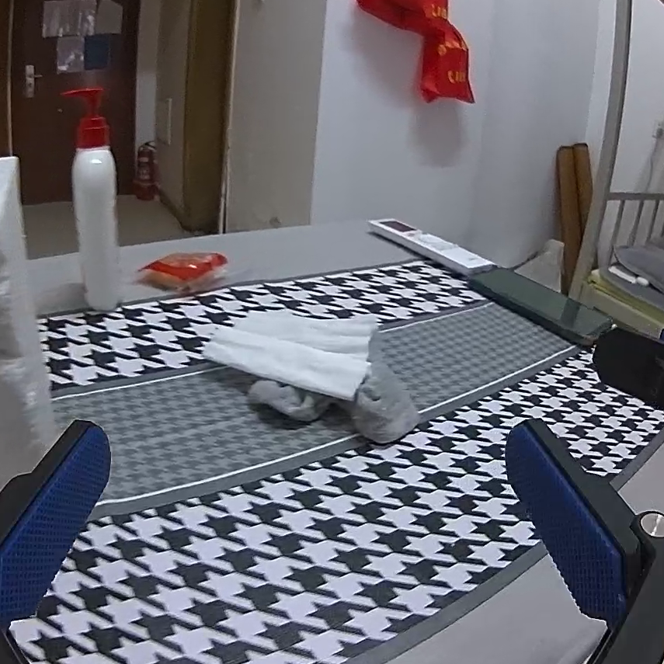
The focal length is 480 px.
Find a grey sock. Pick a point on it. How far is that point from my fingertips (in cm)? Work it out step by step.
Where the fingertips would meet: at (305, 408), depth ~ 13.1 cm
Grey sock: at (296, 403), depth ~ 29.6 cm
Forward = object depth - fingertip depth = 29.6 - 13.1 = 16.5 cm
Right of the fingertips ~ -0.6 cm
Down from the fingertips ~ 4.1 cm
Total distance = sqrt(forward**2 + right**2 + down**2) = sqrt(16.5**2 + (-0.6)**2 + 4.1**2) = 17.0 cm
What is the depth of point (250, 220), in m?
2.006
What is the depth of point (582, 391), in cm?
33.9
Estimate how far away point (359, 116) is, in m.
1.478
